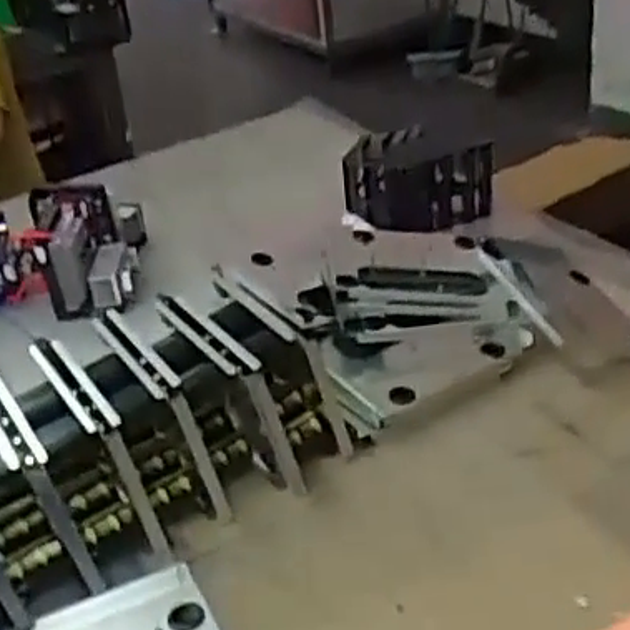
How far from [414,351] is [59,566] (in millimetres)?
432

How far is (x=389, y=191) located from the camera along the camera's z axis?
4.580 feet

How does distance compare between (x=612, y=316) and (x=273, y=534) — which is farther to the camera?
(x=612, y=316)

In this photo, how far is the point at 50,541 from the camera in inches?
33.66

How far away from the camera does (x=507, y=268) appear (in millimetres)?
1119

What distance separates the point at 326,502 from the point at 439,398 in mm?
164

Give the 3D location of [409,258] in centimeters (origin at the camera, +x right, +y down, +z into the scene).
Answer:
(10.5, -6.1, 112.3)

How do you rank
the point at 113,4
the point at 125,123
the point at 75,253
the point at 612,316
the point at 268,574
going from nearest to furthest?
the point at 268,574
the point at 612,316
the point at 75,253
the point at 113,4
the point at 125,123

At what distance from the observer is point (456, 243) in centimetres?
115.8

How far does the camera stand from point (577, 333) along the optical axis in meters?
1.08

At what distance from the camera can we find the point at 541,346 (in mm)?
1071

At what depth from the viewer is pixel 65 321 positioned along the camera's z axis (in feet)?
4.19

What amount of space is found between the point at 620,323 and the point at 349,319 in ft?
0.97

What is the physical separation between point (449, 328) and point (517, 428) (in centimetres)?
13.0

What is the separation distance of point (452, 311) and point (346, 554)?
29.9cm

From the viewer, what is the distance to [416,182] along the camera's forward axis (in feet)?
4.56

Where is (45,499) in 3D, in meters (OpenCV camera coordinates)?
(-0.224, 0.154, 0.822)

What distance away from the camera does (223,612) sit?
0.88 metres

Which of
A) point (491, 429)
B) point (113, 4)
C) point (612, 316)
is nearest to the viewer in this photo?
point (491, 429)

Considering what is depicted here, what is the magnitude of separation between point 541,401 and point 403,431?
0.486ft

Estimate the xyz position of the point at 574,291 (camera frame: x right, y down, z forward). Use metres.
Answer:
(0.290, -0.024, 1.137)

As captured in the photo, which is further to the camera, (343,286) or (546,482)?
(343,286)
